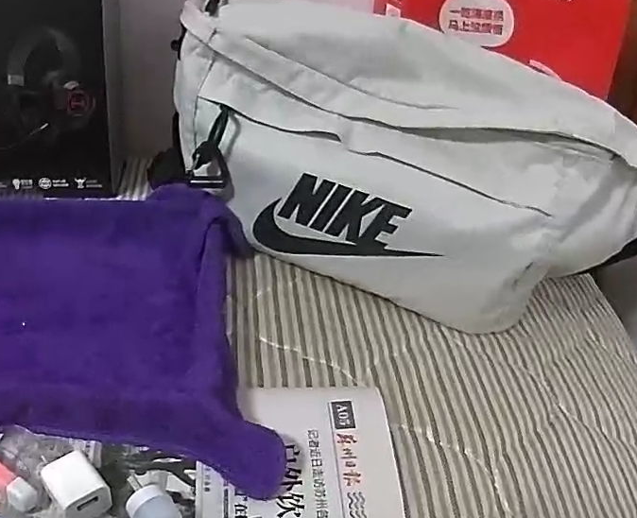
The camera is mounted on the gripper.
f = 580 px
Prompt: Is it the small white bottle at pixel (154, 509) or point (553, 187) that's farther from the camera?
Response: point (553, 187)

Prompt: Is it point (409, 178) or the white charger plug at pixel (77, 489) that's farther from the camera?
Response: point (409, 178)

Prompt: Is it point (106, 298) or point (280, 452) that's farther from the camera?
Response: point (106, 298)

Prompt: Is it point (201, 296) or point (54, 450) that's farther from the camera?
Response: point (201, 296)

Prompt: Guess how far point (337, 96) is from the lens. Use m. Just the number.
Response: 0.431

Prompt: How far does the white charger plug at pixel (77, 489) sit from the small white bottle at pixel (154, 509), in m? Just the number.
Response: 0.041

